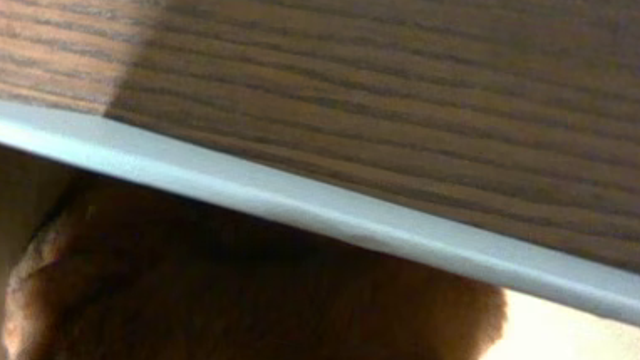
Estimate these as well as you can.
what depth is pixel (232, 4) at about 15.5 cm
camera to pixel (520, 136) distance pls about 16.6 cm
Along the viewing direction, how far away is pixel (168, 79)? about 15.4 cm
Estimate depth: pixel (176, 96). about 15.4 cm
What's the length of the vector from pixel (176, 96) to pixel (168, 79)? about 0.5 cm
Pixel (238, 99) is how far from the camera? about 15.6 cm
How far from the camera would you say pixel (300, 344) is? about 8.6 cm
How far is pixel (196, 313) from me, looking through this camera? about 8.5 cm
